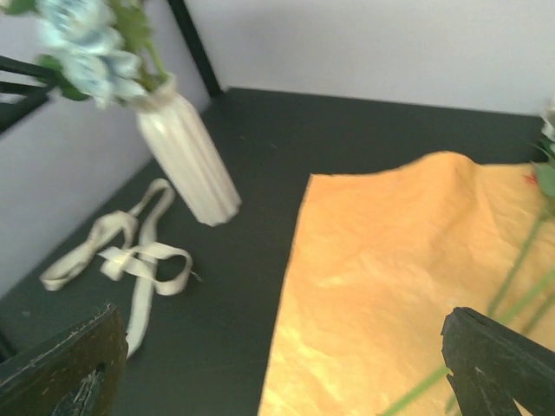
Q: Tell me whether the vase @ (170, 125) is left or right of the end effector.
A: Left
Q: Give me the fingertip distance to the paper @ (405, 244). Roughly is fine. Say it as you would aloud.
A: Thirty-seven centimetres
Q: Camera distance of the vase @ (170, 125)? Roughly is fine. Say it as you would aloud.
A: Forty-three centimetres
